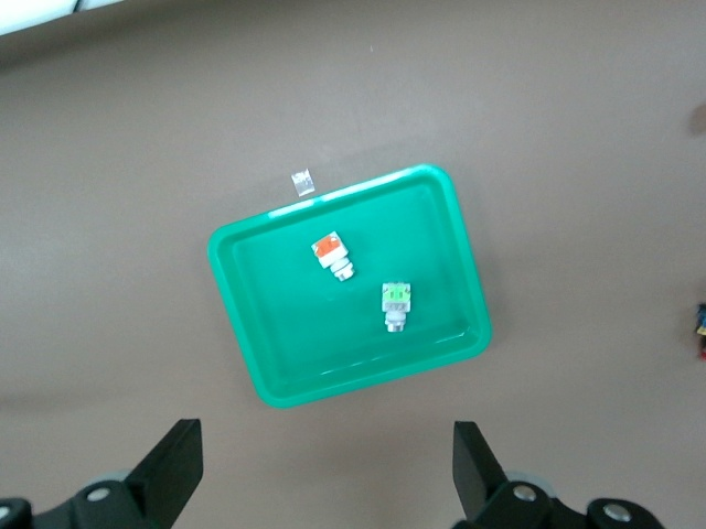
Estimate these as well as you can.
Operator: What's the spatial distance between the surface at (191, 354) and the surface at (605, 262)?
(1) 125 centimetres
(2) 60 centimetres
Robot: 2
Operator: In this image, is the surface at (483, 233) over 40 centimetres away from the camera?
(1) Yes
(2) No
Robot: 1
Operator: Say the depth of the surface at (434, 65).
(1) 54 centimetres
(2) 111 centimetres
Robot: 1
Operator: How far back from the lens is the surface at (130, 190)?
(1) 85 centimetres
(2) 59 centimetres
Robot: 2
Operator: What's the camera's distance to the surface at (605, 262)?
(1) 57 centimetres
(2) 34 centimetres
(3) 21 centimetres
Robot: 1
